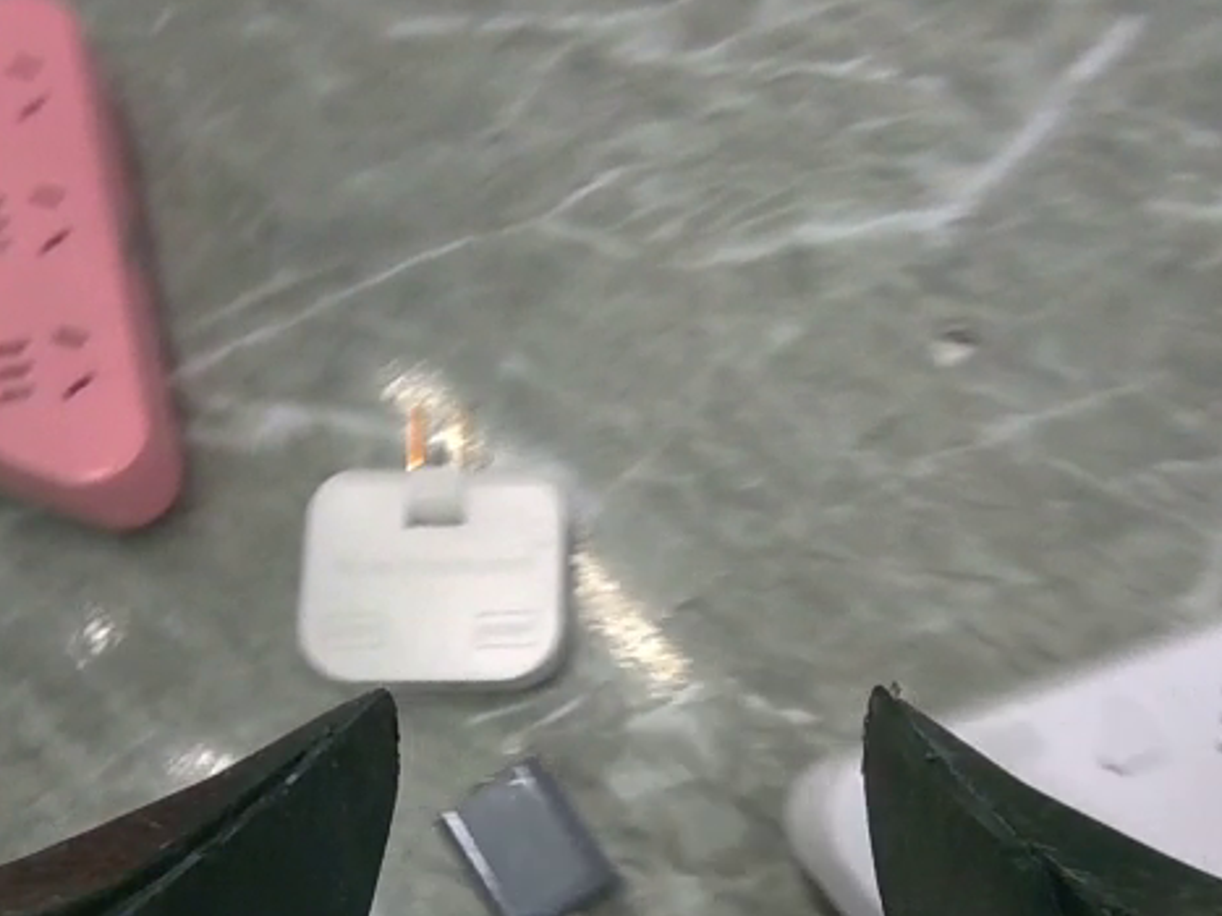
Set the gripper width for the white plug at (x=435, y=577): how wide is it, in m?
approx. 0.065m
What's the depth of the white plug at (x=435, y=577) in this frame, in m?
approx. 0.254m
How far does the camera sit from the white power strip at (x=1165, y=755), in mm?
approx. 219mm
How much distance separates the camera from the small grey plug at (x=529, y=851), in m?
approx. 0.226m
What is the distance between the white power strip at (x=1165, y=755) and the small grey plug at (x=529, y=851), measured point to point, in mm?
approx. 139mm
